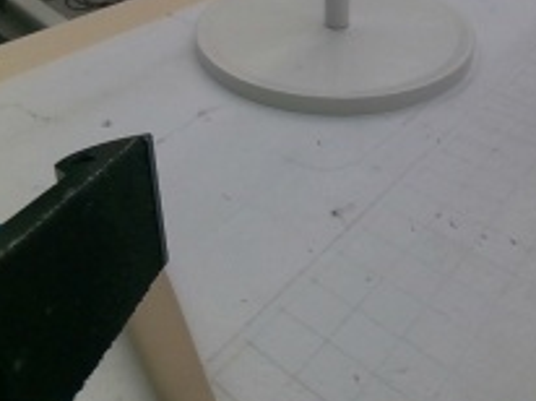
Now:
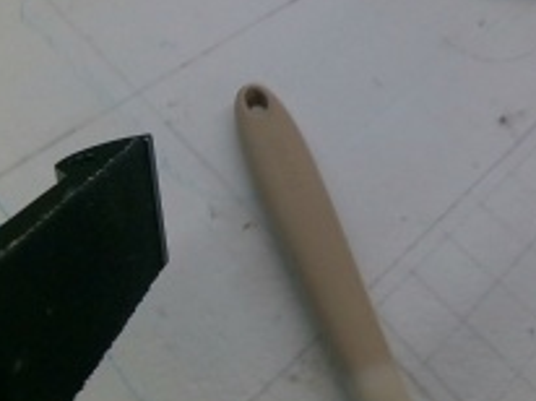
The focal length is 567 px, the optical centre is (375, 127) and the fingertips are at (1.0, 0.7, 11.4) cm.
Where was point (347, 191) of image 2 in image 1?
[193, 285]
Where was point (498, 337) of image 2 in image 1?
[326, 386]
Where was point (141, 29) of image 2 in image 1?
[15, 179]
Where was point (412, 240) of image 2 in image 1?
[250, 317]
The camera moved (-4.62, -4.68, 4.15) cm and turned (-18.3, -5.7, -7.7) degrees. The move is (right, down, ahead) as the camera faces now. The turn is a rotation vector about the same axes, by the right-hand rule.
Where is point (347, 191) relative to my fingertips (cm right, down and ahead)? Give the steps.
Same point in image 1: (193, 285)
Lens distortion: small
Corrected for the turn = (193, 285) rotated by (18.3, 5.7, 7.7) degrees = (252, 78)
Parallax in y = 78 − 191 = -113 px
Pixels from centre = 78 − 127 = -49 px
Depth = (focal length × move down − pixels from centre × move ahead) ÷ parallax = (567 × (-4.68) − (-49) × 4.15) ÷ (-113) = (-2653.56 − (-203.35)) ÷ (-113) = -2450.21 ÷ (-113) = 21.7 cm
Right of the camera = (x − centre x) × depth ÷ focal length = (347 − 375) × 21.7 ÷ 567 = -1.1 cm
Down from the camera = (y − centre y) × depth ÷ focal length = (191 − 127) × 21.7 ÷ 567 = 2.4 cm
From the fingertips = (right, down, depth) − fingertips = (-1.1, 2.4, 21.7) − (1.0, 0.7, 11.4) = (-2.1, 1.7, 10.3) cm
Would the fingertips close on that exact spot? no
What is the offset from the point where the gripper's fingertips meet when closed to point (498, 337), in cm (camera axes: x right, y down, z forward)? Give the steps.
Same point in image 1: (326, 386)
Lens distortion: small
Corrected for the turn = (326, 386) rotated by (18.3, 5.7, 7.7) degrees = (365, 184)
Parallax in y = 184 − 337 = -153 px
Pixels from centre = 184 − 127 = 57 px
Depth = (focal length × move down − pixels from centre × move ahead) ÷ parallax = (567 × (-4.68) − 57 × 4.15) ÷ (-153) = (-2653.56 − 236.55) ÷ (-153) = -2890.11 ÷ (-153) = 18.9 cm
Right of the camera = (x − centre x) × depth ÷ focal length = (498 − 375) × 18.9 ÷ 567 = 4.1 cm
Down from the camera = (y − centre y) × depth ÷ focal length = (337 − 127) × 18.9 ÷ 567 = 7.0 cm
From the fingertips = (right, down, depth) − fingertips = (4.1, 7.0, 18.9) − (1.0, 0.7, 11.4) = (3.1, 6.3, 7.5) cm
Would the fingertips close on that exact spot? no
